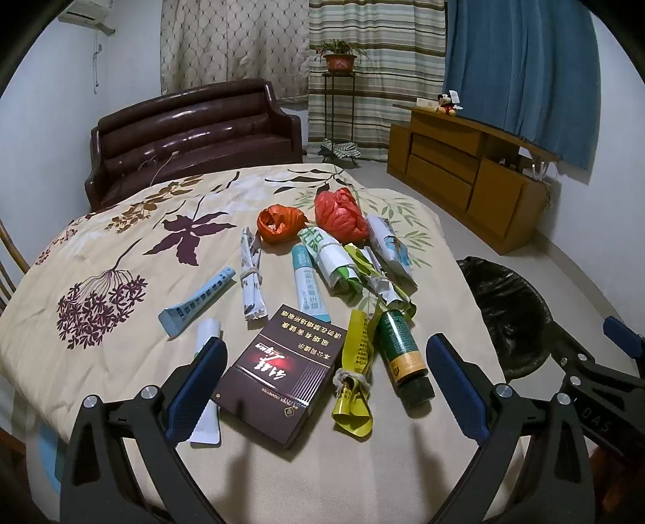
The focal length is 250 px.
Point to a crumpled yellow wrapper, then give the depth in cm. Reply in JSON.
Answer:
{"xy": [354, 383], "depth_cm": 13.8}

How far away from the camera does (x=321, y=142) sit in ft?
7.731

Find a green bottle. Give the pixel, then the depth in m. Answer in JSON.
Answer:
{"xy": [403, 355], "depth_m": 0.149}

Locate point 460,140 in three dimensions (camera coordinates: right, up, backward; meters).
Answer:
(0.839, 0.813, -1.217)

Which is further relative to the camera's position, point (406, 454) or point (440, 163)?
point (440, 163)

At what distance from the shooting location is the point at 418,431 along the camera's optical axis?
126 millimetres

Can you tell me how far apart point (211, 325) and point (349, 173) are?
7.234 feet

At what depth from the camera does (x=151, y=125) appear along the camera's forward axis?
1533 millimetres

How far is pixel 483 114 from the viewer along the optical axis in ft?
4.527

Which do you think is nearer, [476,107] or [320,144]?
[476,107]

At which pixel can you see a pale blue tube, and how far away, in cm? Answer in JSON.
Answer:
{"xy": [197, 303], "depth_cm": 19.2}

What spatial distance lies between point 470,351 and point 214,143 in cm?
242.4

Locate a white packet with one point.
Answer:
(208, 334)

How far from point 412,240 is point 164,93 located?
2.867 meters

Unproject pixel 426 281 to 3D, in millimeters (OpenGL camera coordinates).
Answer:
(97, -11, -226)

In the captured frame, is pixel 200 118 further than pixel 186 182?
Yes

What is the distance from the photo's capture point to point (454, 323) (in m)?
0.189

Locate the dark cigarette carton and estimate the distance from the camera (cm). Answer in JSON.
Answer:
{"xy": [277, 374], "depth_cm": 13.8}

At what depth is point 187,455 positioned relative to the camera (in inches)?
4.16

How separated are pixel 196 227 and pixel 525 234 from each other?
177.4 cm

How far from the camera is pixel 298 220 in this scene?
0.885ft

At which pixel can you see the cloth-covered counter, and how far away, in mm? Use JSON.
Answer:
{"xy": [121, 249], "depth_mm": 268}

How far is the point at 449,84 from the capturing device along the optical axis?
1.505m
